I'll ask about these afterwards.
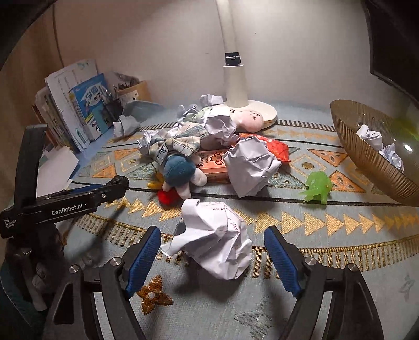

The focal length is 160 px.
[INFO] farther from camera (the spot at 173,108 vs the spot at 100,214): the spot at 173,108
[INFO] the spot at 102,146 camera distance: 377 millimeters
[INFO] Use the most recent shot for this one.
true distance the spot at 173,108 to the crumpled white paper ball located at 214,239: 451 millimeters
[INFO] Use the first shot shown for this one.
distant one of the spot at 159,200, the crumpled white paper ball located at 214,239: the spot at 159,200
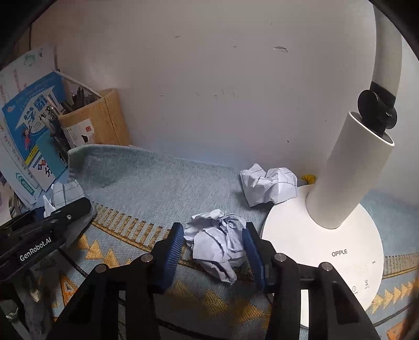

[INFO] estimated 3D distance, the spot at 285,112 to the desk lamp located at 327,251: 143 millimeters
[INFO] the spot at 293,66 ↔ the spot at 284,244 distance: 165 millimeters
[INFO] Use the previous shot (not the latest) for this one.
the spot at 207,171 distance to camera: 199 millimeters
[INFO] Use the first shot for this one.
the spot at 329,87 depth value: 284 millimeters
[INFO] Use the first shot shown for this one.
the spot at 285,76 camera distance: 310 millimeters
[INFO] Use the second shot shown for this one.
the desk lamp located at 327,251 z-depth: 109 millimeters
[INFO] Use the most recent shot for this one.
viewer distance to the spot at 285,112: 143 millimeters
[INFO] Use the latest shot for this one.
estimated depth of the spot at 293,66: 108 millimeters
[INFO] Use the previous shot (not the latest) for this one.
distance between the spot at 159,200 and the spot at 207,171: 74 millimeters
